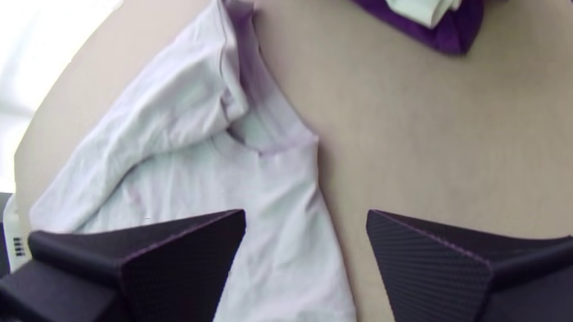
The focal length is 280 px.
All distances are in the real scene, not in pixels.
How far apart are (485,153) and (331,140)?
12.5 cm

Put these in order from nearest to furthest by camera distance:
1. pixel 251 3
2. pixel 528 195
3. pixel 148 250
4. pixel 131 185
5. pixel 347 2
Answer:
pixel 148 250 → pixel 528 195 → pixel 347 2 → pixel 251 3 → pixel 131 185

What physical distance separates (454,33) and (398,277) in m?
0.193

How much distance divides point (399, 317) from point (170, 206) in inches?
10.18

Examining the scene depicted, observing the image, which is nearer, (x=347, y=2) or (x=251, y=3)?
(x=347, y=2)

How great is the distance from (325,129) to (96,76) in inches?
15.22

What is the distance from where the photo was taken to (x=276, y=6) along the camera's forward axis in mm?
251

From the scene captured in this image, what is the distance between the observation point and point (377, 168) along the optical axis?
20.9cm

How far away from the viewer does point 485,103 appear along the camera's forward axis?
17.8cm

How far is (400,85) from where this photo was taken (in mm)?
205

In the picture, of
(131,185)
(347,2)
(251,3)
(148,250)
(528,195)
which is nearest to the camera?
(148,250)

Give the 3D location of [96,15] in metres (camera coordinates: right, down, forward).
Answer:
(-0.384, -0.278, 0.404)

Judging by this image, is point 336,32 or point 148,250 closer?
point 148,250

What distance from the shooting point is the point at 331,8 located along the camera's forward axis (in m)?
0.229

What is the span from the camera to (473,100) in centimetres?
18.2

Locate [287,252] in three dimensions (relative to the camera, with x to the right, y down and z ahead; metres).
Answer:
(0.000, 0.078, 0.230)

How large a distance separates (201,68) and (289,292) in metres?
0.207

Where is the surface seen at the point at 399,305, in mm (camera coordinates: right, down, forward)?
(35, 47, 77)

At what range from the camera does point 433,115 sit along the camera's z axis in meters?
0.195

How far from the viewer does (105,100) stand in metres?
0.346

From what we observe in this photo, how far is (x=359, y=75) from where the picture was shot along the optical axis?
218mm

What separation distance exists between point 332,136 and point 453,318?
7.27 inches

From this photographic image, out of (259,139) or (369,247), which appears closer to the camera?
(369,247)
